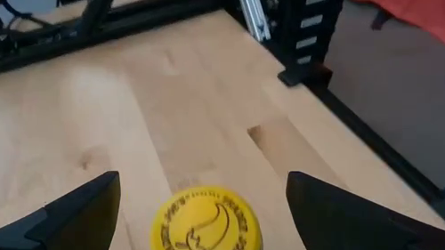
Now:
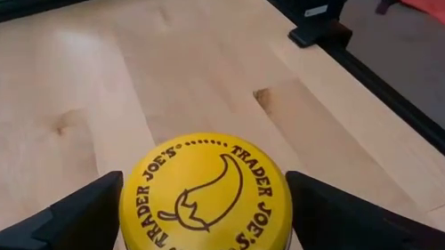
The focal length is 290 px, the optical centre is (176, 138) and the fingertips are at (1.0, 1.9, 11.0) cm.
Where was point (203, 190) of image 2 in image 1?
[203, 229]
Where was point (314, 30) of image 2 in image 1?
[300, 72]
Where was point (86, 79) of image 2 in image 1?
[105, 118]
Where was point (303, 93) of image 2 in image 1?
[290, 130]
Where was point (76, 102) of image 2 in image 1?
[97, 139]
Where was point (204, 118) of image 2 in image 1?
[206, 153]
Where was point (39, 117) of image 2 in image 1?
[67, 153]
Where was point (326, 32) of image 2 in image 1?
[310, 73]
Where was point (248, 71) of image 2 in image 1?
[243, 109]
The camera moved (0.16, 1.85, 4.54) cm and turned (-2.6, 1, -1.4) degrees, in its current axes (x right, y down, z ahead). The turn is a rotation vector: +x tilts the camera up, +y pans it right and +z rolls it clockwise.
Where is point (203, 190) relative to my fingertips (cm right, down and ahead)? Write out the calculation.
Same point in image 1: (203, 229)
Lens distortion: small
Without the rotation = (203, 229) rotated by (2.6, -1, 1.4) degrees = (196, 215)
Parallax in y = 215 − 190 = 25 px
Pixels from centre = 215 − 138 = 77 px
Depth = (focal length × move down − pixels from centre × move ahead) / parallax = (290 × 1.85 − 77 × 4.54) / 25 = (536.5 − 349.58) / 25 = 186.92 / 25 = 7.5 cm
Right of the camera = (x − centre x) × depth / focal length = (203 − 176) × 7.5 / 290 = 0.7 cm
Down from the camera = (y − centre y) × depth / focal length = (190 − 138) × 7.5 / 290 = 1.3 cm
Offset = (right, down, depth) − fingertips = (0.7, 1.3, 7.5) − (1.0, 1.9, 11.0) = (-0.3, -0.6, -3.5) cm
Between the fingers? maybe
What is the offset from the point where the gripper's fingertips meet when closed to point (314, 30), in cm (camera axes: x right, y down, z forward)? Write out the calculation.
Same point in image 1: (300, 72)
Lens distortion: small
Without the rotation = (300, 72) rotated by (2.6, -1, 1.4) degrees = (297, 62)
Parallax in y = 62 − 30 = 32 px
Pixels from centre = 62 − 138 = -76 px
Depth = (focal length × move down − pixels from centre × move ahead) / parallax = (290 × 1.85 − (-76) × 4.54) / 32 = (536.5 − (-345.04)) / 32 = 881.54 / 32 = 27.5 cm
Right of the camera = (x − centre x) × depth / focal length = (314 − 176) × 27.5 / 290 = 13.1 cm
Down from the camera = (y − centre y) × depth / focal length = (30 − 138) × 27.5 / 290 = -10.2 cm
Offset = (right, down, depth) − fingertips = (13.1, -10.2, 27.5) − (1.0, 1.9, 11.0) = (12.1, -12.1, 16.5) cm
Between the fingers? no
